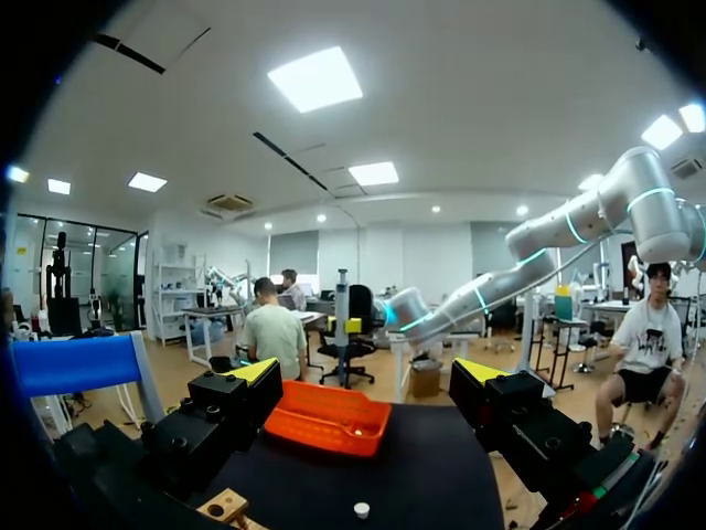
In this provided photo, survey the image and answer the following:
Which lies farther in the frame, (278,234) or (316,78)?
(278,234)

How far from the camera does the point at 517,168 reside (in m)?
2.483

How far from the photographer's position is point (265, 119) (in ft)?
5.573

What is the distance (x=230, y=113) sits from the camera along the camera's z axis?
147.8 centimetres

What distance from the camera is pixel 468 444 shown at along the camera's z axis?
1.218 feet

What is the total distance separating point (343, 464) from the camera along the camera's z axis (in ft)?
1.126

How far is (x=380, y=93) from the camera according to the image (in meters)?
1.501

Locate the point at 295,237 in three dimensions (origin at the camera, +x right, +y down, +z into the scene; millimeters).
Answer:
(-1800, -1005, 5929)

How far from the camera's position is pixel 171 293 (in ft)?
10.944

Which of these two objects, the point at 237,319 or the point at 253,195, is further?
the point at 237,319

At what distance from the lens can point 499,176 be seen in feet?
9.238

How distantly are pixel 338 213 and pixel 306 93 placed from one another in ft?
10.437

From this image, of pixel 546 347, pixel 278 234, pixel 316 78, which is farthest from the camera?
pixel 278 234

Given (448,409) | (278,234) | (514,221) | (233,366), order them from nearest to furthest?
(448,409) → (233,366) → (514,221) → (278,234)

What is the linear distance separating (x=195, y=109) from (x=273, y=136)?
0.913 m

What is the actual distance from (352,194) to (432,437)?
12.614ft

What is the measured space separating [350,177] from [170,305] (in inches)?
155.14

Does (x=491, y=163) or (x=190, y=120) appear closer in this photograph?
(x=190, y=120)

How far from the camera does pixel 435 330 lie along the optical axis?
0.597 m

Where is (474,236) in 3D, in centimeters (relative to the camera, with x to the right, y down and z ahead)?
(256.8, -90.8, 493.7)

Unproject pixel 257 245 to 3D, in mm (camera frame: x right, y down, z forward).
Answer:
(-2969, -855, 6060)

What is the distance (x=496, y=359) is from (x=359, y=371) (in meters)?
2.033

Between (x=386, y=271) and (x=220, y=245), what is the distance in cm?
398.5
